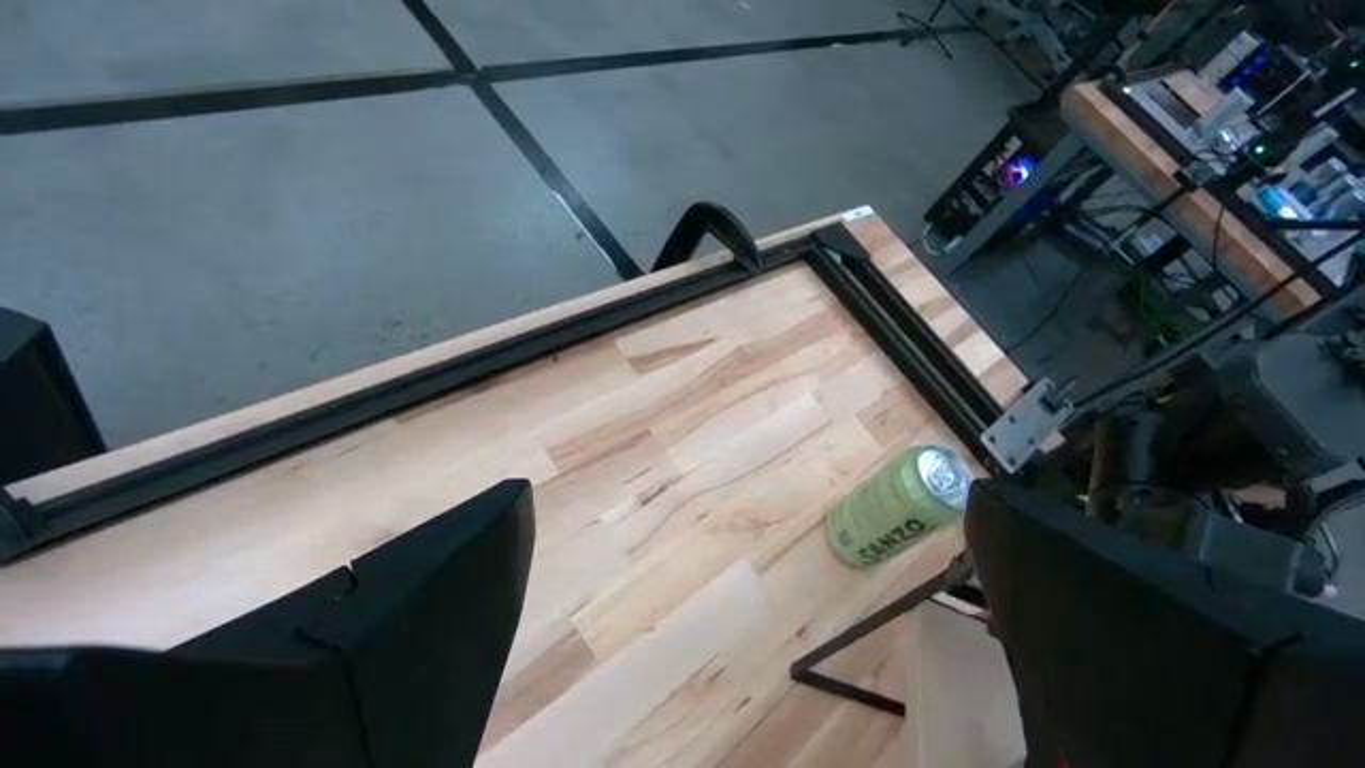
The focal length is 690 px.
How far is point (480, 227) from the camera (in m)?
1.771
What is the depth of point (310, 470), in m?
0.452
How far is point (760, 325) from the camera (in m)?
0.729
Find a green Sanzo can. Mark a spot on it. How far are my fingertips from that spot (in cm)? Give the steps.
Where the fingertips would meet: pixel (753, 512), depth ≈ 11.0 cm
Green Sanzo can: pixel (896, 506), depth ≈ 54.3 cm
Forward = object depth − fingertip depth = 54.3 − 11.0 = 43.3 cm
Right of the fingertips ≈ 15.3 cm
Down from the fingertips ≈ 7.1 cm
Distance = √(forward² + right² + down²) = √(43.3² + 15.3² + 7.1²) = 46.5 cm
